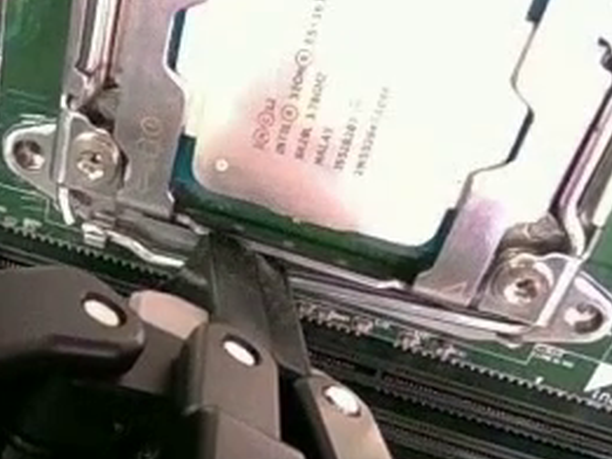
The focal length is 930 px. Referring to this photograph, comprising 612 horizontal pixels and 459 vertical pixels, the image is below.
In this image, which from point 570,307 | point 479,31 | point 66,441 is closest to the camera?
point 66,441

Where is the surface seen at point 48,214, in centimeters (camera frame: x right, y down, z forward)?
(-4.5, -0.3, 16.1)

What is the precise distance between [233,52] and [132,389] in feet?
0.173

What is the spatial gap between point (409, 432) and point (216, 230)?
52 mm

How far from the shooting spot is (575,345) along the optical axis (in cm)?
16.0

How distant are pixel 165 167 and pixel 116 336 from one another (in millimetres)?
45

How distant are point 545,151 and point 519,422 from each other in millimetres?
51

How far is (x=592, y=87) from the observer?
0.135 metres

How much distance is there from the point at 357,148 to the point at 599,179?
1.36 inches

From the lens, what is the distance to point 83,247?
16.3cm

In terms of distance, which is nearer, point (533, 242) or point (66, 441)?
point (66, 441)

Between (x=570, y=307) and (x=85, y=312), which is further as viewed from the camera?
(x=570, y=307)

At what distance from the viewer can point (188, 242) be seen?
15.5 cm

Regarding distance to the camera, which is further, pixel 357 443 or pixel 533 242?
pixel 533 242

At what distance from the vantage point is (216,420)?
0.318ft

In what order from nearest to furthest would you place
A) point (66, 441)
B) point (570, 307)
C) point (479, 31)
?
point (66, 441) < point (479, 31) < point (570, 307)

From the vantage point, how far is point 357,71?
13.5 centimetres

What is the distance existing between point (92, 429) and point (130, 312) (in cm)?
1.6

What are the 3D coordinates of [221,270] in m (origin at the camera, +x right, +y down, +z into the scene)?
(-0.013, 0.006, 0.143)

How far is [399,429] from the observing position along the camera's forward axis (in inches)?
6.63

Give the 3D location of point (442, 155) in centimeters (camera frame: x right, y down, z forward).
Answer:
(1.9, -1.0, 14.0)

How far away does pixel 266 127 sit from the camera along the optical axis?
0.140m

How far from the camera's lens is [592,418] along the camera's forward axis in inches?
6.43
